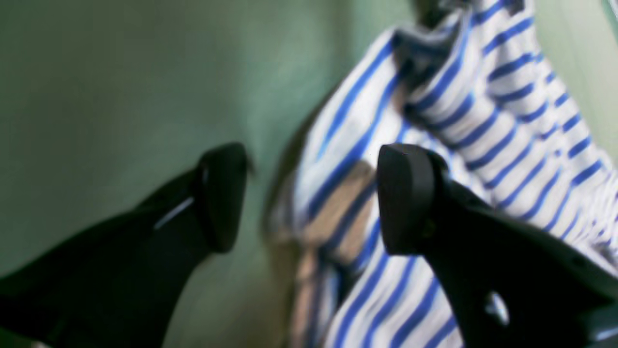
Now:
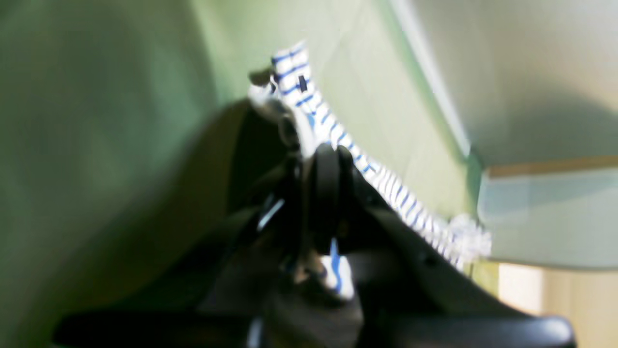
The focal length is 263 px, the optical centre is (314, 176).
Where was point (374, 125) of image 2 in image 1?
[584, 69]
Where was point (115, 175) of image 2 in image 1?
[111, 111]
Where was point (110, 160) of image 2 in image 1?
[103, 78]
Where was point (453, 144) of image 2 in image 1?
out of view
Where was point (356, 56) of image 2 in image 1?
out of view
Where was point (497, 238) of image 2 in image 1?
out of view
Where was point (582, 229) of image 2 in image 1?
out of view
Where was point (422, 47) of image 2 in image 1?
out of view
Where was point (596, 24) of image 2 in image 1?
out of view
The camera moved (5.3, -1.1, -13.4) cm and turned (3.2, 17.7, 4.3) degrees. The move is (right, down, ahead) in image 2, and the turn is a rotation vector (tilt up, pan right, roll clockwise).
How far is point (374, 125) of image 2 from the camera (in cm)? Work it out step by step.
Match in image 1: (584, 69)
Lens distortion: too large to triangulate
Depth ≈ 42.9 cm
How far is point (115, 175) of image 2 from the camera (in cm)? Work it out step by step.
Match in image 1: (111, 111)
Lens distortion: small
With the camera's turn undone = (111, 111) rotated by (-3.2, -17.7, -4.3) degrees = (-68, 129)
Disparity in x = -68 - 115 = -183 px
Pixels from centre = -68 - 314 = -382 px
Depth = (focal length * move right - pixels from centre * move ahead) / disparity = (263 * 5.3 - (-382) * (-13.4)) / (-183) = (1393.9 - 5118.8) / (-183) = -3724.9 / (-183) = 20.4 cm
